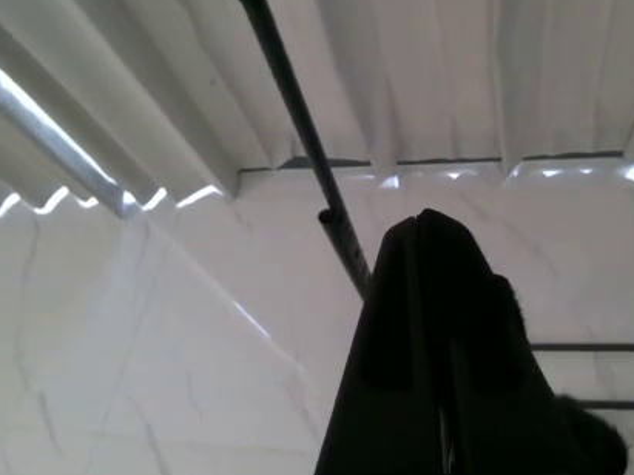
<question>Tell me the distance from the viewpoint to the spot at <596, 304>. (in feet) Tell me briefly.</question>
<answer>Roughly 4.1 ft.</answer>
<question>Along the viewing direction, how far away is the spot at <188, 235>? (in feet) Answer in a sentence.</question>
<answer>I'd estimate 5.8 ft.</answer>
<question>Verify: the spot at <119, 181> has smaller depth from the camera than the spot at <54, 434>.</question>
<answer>No.</answer>
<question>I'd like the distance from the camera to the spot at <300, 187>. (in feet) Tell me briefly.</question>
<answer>Maybe 5.7 ft.</answer>
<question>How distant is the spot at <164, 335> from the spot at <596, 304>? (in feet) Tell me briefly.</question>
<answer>Somewhere around 4.1 ft.</answer>
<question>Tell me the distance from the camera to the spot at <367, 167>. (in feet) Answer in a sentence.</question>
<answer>It's about 5.5 ft away.</answer>
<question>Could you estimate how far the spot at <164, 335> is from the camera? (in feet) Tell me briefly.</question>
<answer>Roughly 5.2 ft from the viewpoint.</answer>
